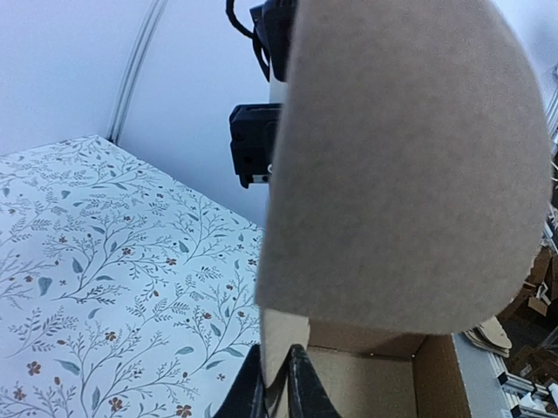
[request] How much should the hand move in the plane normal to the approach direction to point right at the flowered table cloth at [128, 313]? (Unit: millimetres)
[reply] 192 millimetres to the left and 182 millimetres down.
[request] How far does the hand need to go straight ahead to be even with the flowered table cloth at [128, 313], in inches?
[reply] 7.1 inches.
